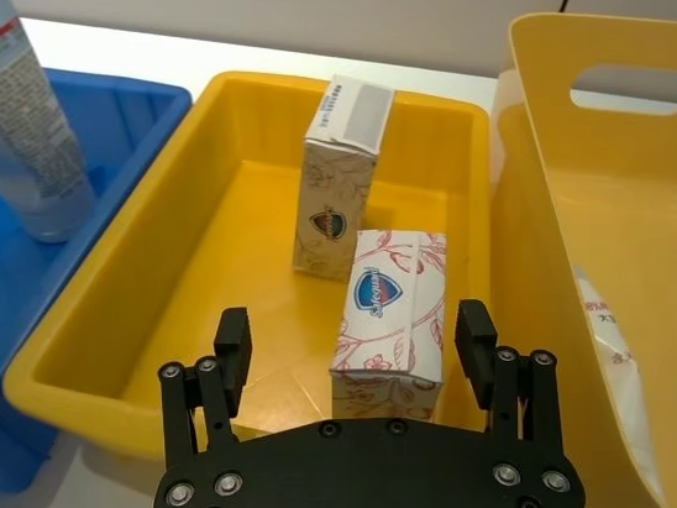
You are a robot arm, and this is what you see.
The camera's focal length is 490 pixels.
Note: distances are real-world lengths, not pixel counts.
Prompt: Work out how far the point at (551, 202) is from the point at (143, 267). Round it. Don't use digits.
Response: nineteen centimetres

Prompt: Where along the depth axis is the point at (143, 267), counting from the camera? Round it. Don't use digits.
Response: twenty-five centimetres

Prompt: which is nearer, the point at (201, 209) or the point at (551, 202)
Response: the point at (551, 202)

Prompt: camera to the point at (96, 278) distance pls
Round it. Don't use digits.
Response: twenty-one centimetres

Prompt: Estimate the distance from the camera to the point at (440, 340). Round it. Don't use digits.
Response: sixteen centimetres

